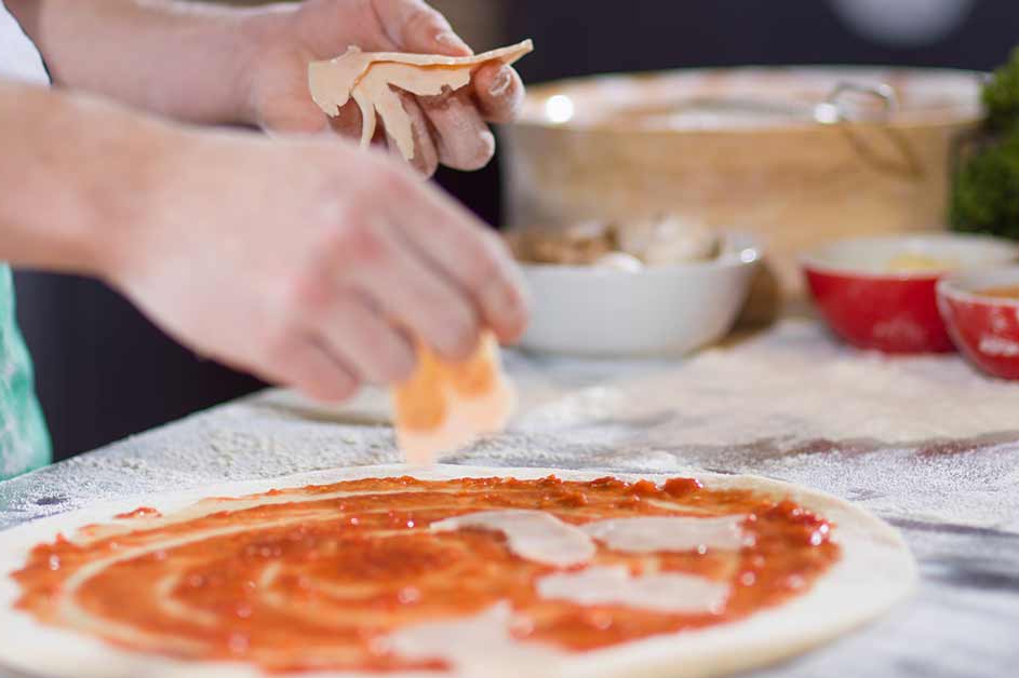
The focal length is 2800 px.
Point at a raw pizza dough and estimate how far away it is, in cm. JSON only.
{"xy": [481, 637], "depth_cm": 93.3}
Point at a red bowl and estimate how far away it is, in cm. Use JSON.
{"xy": [894, 287], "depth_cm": 128.7}
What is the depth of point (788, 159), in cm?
137.3
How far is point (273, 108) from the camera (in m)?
1.234
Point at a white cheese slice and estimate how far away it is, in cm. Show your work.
Location: (634, 590)
Endpoints: (536, 584), (727, 595)
Span in the image = √((727 − 536)² + (595 − 584)²) = 191 px
True span ≈ 6.7 cm
Depth = focal length × true span / span in the image = 2800 × 6.7 / 191 = 98.2 cm
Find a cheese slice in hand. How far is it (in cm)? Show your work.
Location: (390, 79)
Endpoints: (312, 99), (531, 51)
Span in the image = √((531 − 312)² + (99 − 51)²) = 224 px
True span ≈ 9.4 cm
Depth = focal length × true span / span in the image = 2800 × 9.4 / 224 = 117.5 cm
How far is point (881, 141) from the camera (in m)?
1.376
